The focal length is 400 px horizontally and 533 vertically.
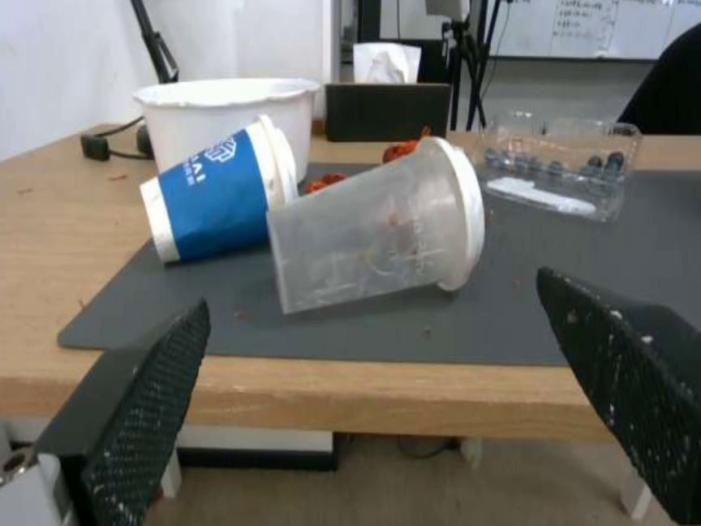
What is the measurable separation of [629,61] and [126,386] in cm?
306.5

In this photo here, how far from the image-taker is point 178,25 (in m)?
0.770

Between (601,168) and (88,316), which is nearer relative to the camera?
(88,316)

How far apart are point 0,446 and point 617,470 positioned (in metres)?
1.769

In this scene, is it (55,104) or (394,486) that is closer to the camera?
(55,104)

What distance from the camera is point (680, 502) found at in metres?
0.073

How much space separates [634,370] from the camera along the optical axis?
0.269 feet

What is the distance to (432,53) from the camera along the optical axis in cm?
247.2

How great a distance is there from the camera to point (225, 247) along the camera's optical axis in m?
0.355

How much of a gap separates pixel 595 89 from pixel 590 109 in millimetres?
99

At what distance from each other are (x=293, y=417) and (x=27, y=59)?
36.25 inches

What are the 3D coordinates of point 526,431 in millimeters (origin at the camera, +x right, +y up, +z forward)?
(102, -73, 232)

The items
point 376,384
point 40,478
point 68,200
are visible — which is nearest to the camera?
point 40,478

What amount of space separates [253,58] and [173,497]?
93.0 centimetres

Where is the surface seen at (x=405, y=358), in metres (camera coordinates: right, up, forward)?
(0.035, -0.046, 0.255)

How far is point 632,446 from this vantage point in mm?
84

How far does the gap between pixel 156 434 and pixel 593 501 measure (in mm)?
1389

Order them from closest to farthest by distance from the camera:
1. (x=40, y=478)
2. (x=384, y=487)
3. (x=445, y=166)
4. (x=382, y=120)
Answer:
(x=40, y=478)
(x=445, y=166)
(x=382, y=120)
(x=384, y=487)

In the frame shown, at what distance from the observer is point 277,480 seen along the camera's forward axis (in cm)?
115.7

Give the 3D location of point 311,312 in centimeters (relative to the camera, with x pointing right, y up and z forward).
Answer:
(-2.9, -2.8, 29.2)

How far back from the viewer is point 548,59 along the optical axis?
241.2 cm

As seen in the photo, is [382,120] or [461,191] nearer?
[461,191]

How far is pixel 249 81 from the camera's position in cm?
60.5
